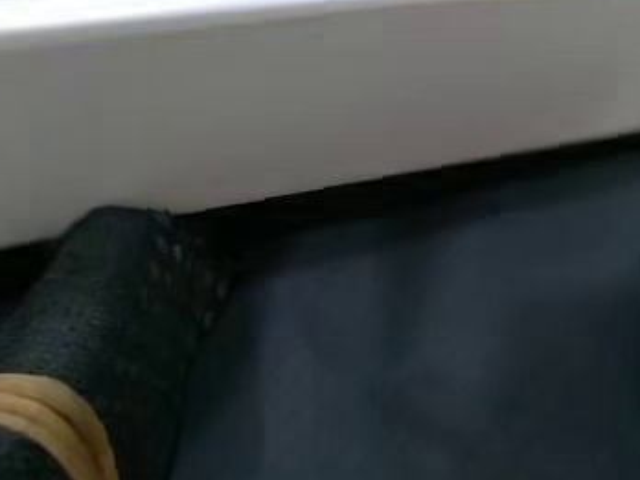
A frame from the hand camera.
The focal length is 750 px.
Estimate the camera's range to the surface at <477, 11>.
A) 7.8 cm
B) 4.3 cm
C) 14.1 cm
A) 7.8 cm
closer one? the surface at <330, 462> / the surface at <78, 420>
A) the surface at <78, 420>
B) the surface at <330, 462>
A) the surface at <78, 420>
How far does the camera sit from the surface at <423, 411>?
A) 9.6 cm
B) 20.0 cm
A) 9.6 cm
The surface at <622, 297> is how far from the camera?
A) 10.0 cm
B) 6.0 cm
A) 10.0 cm
